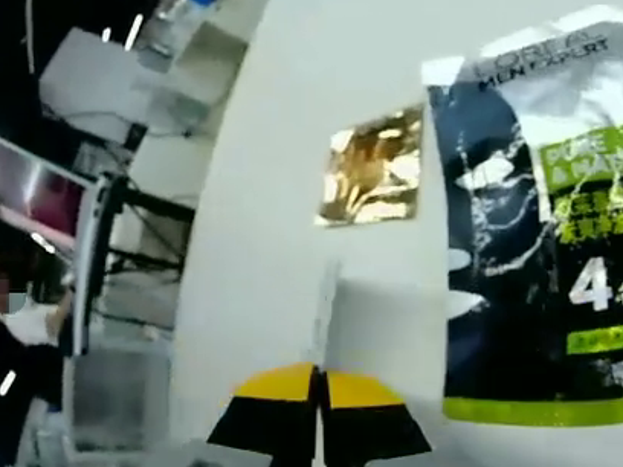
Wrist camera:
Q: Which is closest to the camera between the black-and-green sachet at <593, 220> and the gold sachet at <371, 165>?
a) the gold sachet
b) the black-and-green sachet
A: b) the black-and-green sachet
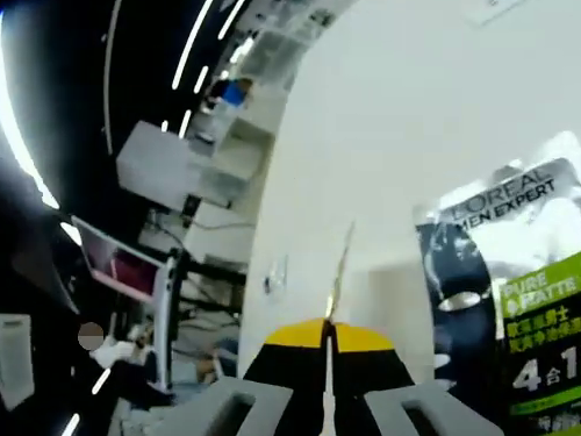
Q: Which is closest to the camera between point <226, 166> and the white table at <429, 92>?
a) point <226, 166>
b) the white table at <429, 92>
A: b) the white table at <429, 92>
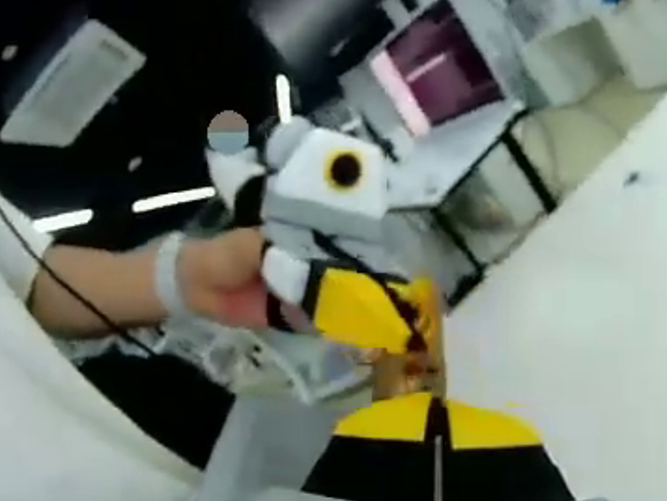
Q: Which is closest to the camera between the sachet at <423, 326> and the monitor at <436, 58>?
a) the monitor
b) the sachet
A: b) the sachet
